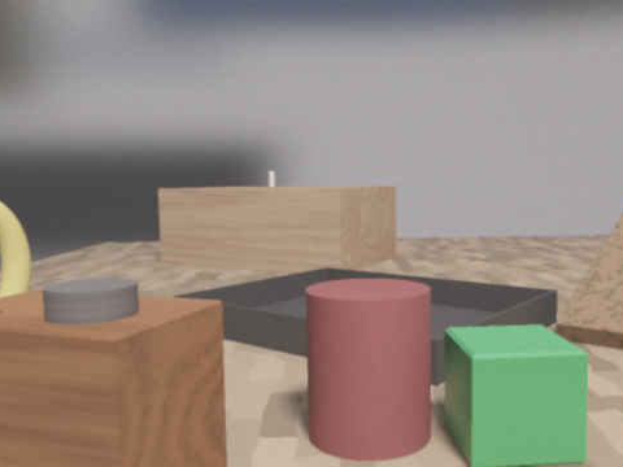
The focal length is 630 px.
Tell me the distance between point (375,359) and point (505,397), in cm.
4
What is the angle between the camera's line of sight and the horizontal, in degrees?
5
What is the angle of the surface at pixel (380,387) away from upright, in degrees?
0
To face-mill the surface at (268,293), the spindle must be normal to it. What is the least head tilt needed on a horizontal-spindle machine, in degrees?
0
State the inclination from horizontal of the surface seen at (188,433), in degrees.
90
